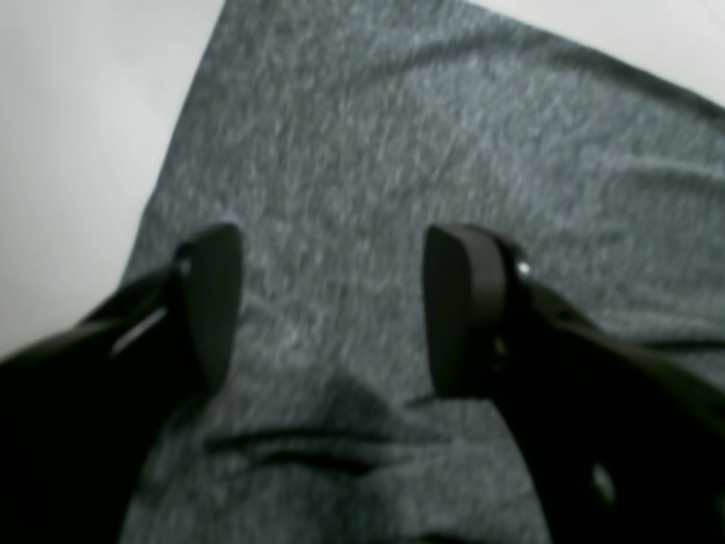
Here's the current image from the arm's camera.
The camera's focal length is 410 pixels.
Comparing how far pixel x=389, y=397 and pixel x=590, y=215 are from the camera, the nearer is pixel x=389, y=397.
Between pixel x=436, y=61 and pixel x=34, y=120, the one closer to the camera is pixel x=34, y=120.
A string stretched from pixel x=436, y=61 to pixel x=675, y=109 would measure 13 cm.
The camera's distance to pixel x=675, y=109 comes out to 23 cm.
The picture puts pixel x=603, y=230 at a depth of 20 cm.
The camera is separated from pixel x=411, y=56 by 20 cm.
